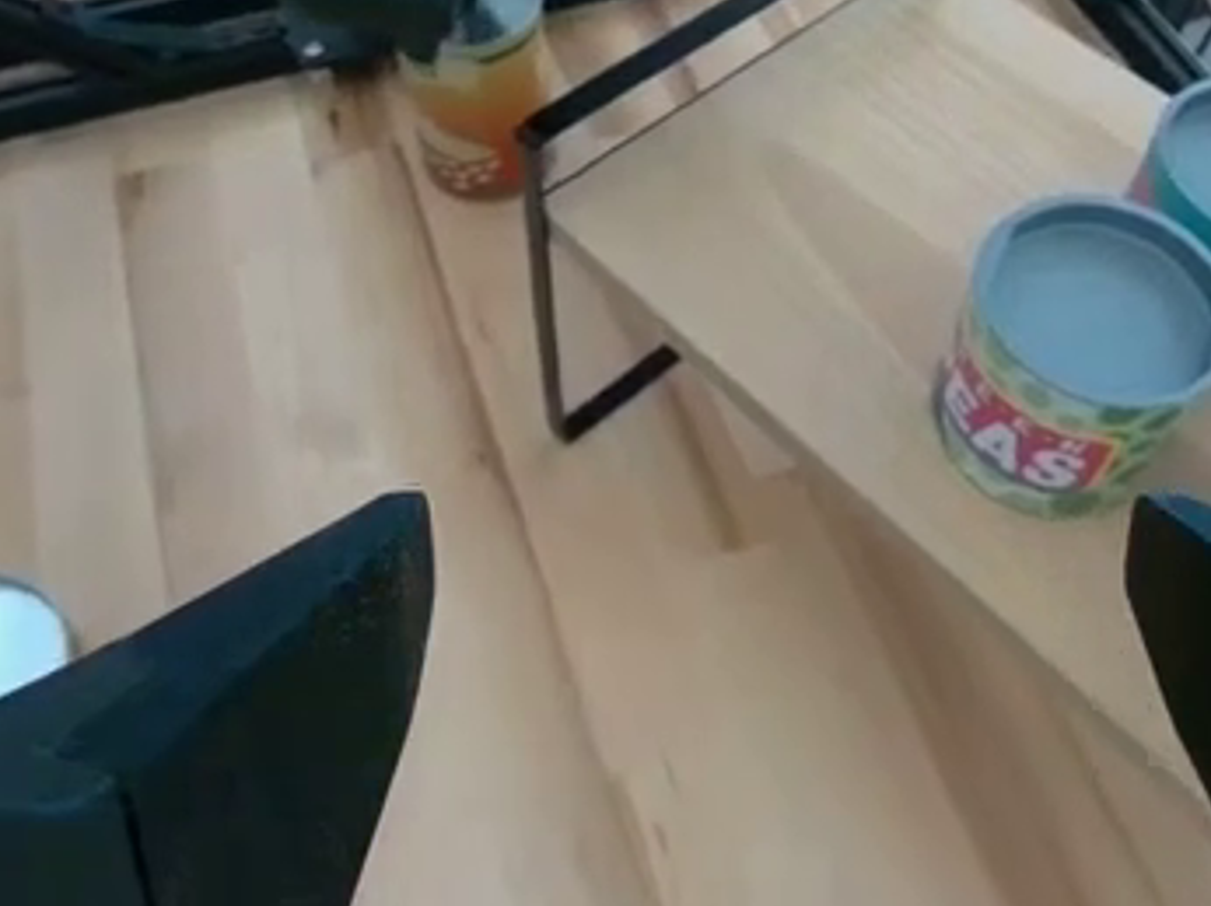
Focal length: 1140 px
(1) Which is safer from a crop that removes the top part of the photo, the orange-printed can @ column 477, row 89 or the grey-topped can @ column 1100, row 327?
Solution: the grey-topped can
(2) Would a stick that only spans the distance from the camera to the orange-printed can @ column 477, row 89 be long enough to touch the grey-topped can @ column 1100, row 327 from the camera?
Solution: yes
(3) If a laser dot intended for the orange-printed can @ column 477, row 89 fell on the grey-topped can @ column 1100, row 327, would the dot be off to the left or right of where it should be?
Solution: right
(4) Reading across the image the way English is read, which one comes earlier, the orange-printed can @ column 477, row 89 or the grey-topped can @ column 1100, row 327?
Solution: the orange-printed can
